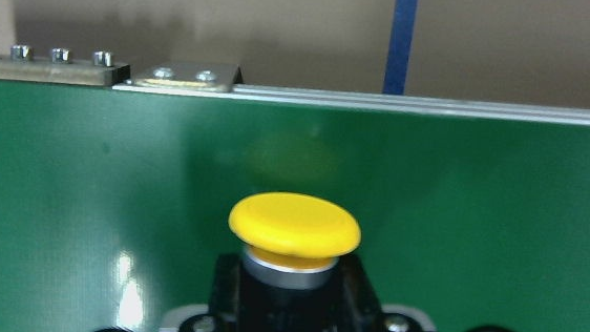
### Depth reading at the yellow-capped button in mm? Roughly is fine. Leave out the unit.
139

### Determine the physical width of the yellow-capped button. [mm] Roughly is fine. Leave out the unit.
38

